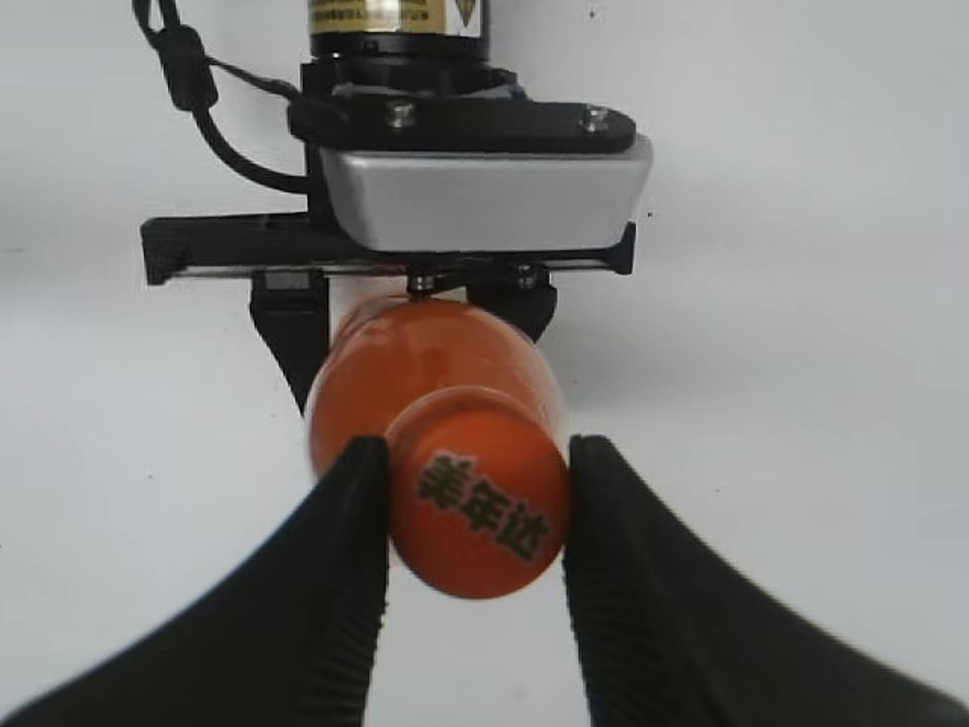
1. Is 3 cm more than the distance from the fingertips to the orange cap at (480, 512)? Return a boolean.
true
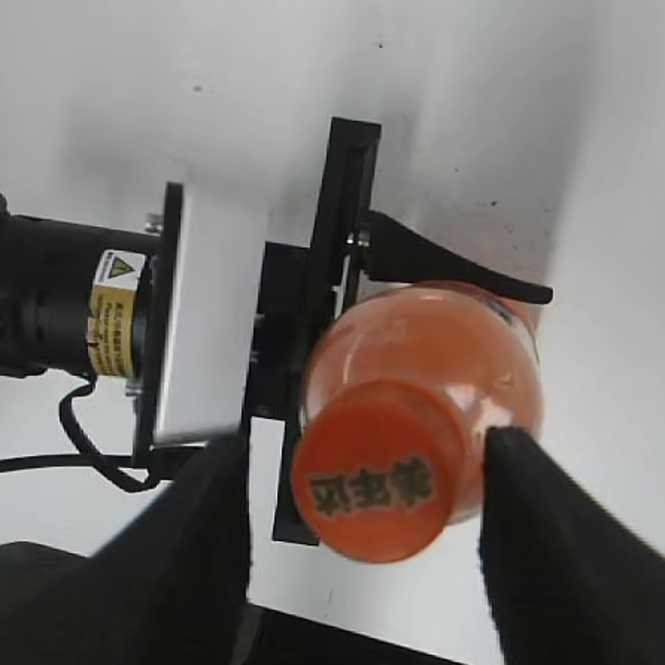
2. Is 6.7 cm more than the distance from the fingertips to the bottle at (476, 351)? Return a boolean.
true
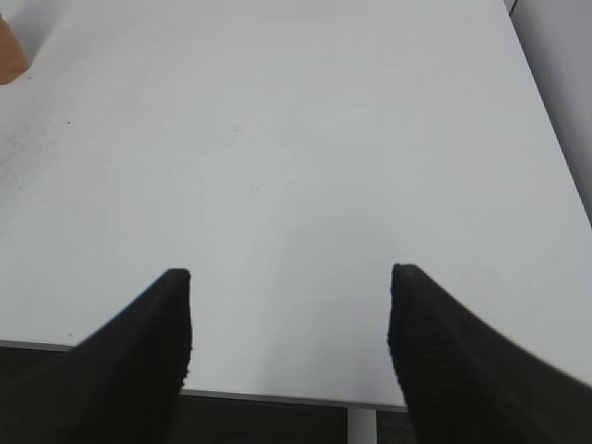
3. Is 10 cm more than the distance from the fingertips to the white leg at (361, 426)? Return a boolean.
false
